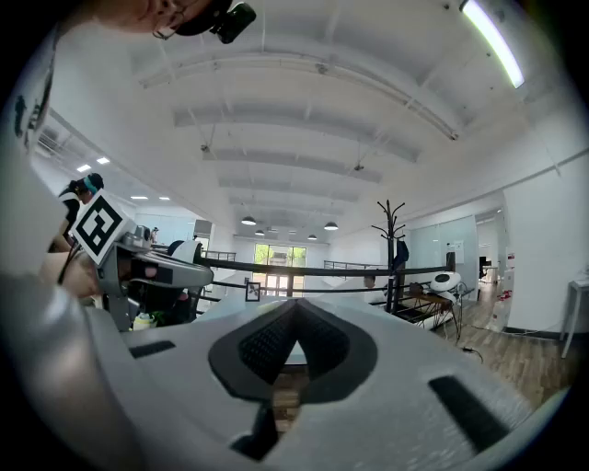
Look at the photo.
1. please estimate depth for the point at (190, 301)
Roughly 84.2cm from the viewpoint.
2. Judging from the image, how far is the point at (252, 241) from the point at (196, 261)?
674.7cm
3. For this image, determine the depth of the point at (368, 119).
207.3cm or so.
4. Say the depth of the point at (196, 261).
Its depth is about 98.0cm.
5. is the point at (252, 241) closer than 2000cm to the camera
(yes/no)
Yes.
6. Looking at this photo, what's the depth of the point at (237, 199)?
About 578.3cm.
